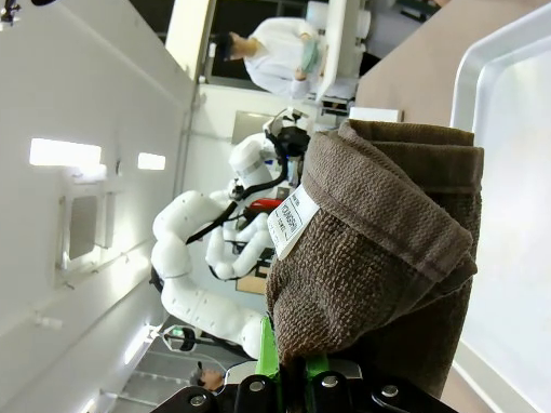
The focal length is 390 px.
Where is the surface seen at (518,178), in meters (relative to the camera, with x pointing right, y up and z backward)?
(0.239, 0.029, -0.338)

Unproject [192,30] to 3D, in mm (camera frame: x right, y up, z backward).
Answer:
(-1180, 2518, -5199)

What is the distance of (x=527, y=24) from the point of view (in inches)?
11.73

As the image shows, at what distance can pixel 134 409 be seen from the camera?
12.205 ft

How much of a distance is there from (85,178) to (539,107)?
3.295m

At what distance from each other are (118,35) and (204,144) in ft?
7.871

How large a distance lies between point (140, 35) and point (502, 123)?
13.396 feet

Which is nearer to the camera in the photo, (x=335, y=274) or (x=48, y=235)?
(x=335, y=274)

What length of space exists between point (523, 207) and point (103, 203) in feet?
11.810

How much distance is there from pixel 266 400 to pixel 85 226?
3.425m

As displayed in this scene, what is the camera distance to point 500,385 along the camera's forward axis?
0.291m

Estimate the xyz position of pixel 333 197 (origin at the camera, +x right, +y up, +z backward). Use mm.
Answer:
(17, 3, -114)

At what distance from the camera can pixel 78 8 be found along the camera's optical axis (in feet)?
7.921

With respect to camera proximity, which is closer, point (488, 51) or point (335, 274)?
point (335, 274)

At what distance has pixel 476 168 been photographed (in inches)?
4.82

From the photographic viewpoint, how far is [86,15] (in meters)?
2.568

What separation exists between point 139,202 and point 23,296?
90.44 inches

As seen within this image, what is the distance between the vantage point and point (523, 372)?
275mm

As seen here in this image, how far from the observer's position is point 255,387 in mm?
98

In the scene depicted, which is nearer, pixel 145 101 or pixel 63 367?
pixel 63 367

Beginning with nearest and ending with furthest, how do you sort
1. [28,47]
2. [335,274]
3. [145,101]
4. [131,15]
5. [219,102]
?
1. [335,274]
2. [28,47]
3. [131,15]
4. [145,101]
5. [219,102]

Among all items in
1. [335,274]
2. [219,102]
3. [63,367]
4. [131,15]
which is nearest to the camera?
[335,274]

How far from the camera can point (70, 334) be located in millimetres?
2897
